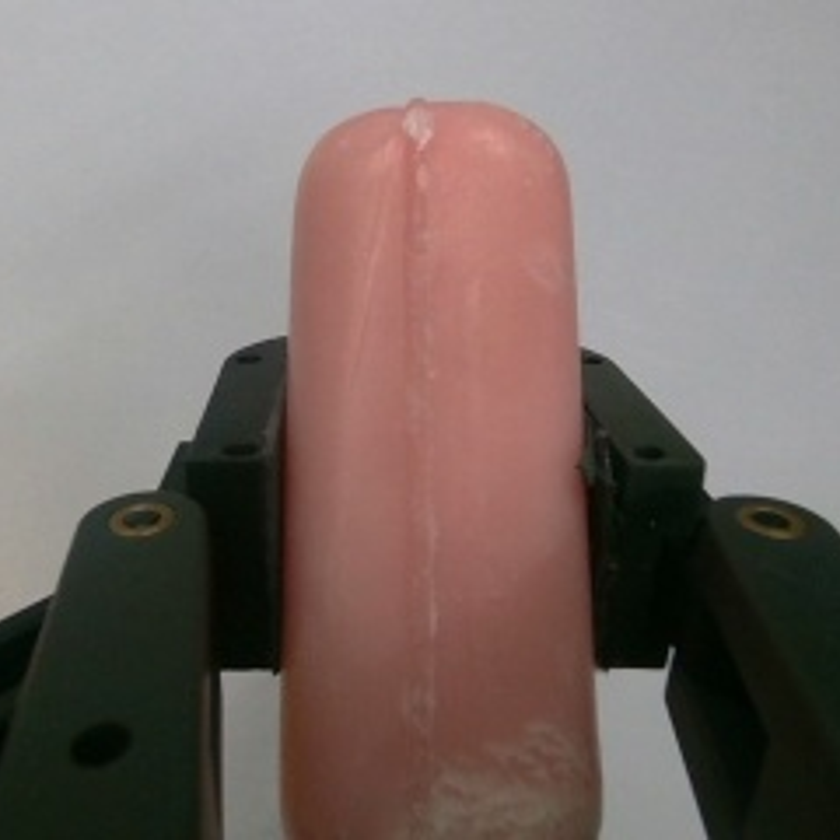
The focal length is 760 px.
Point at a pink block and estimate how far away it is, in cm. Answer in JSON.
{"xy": [439, 687], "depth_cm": 7.4}
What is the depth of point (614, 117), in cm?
25.4
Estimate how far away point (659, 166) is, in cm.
24.8
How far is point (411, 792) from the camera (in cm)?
7.2
